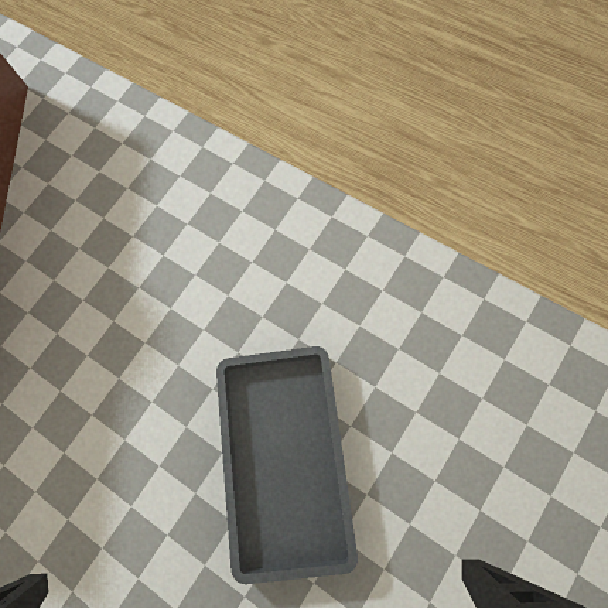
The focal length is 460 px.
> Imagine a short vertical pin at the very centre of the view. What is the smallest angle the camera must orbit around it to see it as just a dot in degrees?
19 deg
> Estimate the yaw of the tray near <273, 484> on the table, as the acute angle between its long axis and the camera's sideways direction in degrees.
83 deg
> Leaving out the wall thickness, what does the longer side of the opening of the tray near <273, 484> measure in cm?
8.5 cm
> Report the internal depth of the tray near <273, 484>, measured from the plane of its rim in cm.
0.8 cm
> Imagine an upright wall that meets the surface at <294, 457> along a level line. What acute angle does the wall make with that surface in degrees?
90 deg
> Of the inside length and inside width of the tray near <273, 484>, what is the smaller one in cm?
4.3 cm
